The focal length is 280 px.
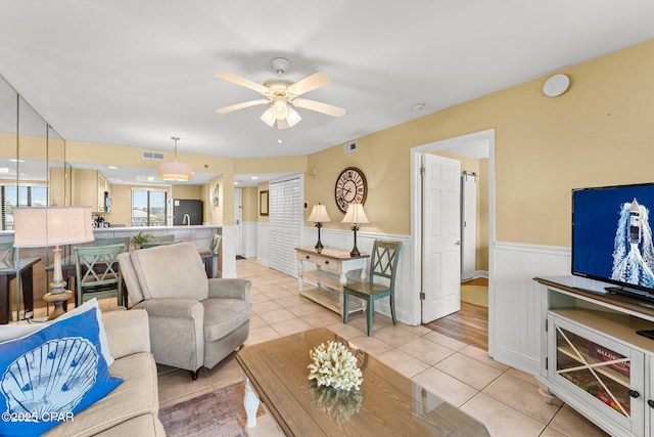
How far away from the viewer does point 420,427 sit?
1188 millimetres

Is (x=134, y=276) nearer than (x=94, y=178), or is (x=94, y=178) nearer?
(x=134, y=276)

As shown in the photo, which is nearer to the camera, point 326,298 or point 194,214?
point 326,298

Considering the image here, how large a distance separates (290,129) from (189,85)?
1.49m

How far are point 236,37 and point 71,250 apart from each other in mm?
4614

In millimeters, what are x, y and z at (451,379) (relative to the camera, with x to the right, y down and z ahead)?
(1022, 1321, 2309)

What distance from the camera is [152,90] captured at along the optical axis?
253 cm

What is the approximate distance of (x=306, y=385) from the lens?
1.46m

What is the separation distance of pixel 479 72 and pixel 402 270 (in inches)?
88.4

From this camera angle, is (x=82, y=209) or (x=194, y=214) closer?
(x=82, y=209)

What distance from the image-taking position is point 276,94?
2018 mm

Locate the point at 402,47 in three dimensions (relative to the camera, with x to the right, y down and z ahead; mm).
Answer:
(506, -1149, 1888)

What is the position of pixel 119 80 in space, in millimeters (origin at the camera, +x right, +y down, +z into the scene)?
(-1737, -1152, 2342)

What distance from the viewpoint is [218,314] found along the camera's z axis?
7.93 ft

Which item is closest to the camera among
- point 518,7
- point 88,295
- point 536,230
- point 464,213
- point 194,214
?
point 518,7

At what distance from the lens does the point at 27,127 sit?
2826mm

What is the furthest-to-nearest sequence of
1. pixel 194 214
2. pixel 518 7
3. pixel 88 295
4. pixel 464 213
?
pixel 194 214
pixel 464 213
pixel 88 295
pixel 518 7

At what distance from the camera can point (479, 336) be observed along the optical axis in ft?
10.0

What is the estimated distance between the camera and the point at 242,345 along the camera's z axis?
2.80 meters

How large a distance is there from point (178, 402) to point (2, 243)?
7.68ft

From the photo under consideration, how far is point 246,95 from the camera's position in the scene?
265 cm

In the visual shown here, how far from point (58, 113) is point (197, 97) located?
1737 mm

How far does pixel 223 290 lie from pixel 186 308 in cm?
66
